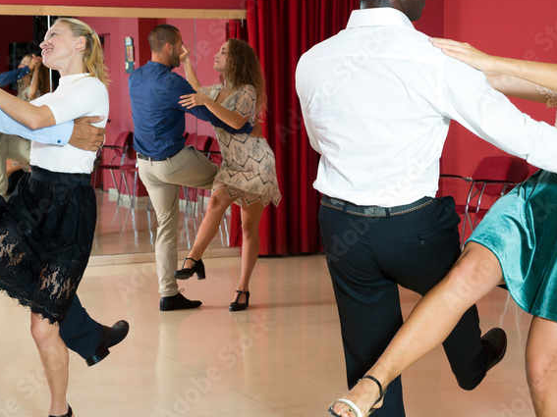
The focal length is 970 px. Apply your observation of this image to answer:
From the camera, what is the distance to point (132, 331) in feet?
17.7

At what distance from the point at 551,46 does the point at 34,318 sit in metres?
5.30

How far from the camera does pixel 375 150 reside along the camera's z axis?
2439 mm

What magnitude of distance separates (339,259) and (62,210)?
1175mm

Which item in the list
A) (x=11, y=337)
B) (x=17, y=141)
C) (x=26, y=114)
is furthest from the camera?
(x=17, y=141)

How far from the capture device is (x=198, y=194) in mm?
8721

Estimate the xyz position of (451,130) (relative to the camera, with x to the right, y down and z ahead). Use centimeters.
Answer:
(154, -70, 872)

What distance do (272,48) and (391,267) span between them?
19.2 feet

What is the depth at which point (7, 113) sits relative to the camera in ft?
10.2

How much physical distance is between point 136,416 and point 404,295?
117 inches

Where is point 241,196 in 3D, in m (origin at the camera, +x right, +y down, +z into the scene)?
(-0.23, -0.07, 5.90)

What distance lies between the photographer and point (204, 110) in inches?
228

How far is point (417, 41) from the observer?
2.37 metres

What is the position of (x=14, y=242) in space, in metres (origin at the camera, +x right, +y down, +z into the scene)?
(-0.89, 0.12, 3.25)

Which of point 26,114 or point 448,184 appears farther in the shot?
point 448,184

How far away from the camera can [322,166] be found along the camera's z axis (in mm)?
2649

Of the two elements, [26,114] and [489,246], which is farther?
[26,114]

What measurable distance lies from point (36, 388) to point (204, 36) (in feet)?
15.5

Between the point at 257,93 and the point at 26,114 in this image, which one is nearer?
the point at 26,114

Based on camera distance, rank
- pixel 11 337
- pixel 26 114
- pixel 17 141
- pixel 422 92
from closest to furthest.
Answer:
pixel 422 92 < pixel 26 114 < pixel 11 337 < pixel 17 141

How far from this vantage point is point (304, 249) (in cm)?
846

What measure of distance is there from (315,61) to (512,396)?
7.22ft

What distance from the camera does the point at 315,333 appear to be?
17.6ft
